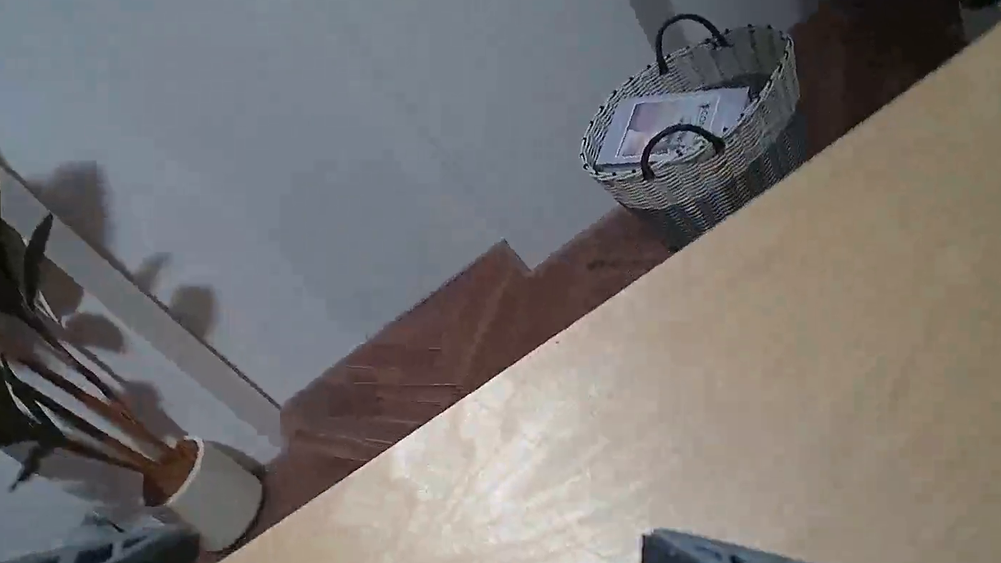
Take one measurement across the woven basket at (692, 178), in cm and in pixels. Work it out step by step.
Physical size ≈ 41.4 cm
Edge pixels: (633, 210), (783, 32)
Apparent size = √((783 − 633)² + (210 − 32)²) = 233 px
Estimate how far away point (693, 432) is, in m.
0.269
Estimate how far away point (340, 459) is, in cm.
168.4
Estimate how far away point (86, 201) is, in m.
1.596
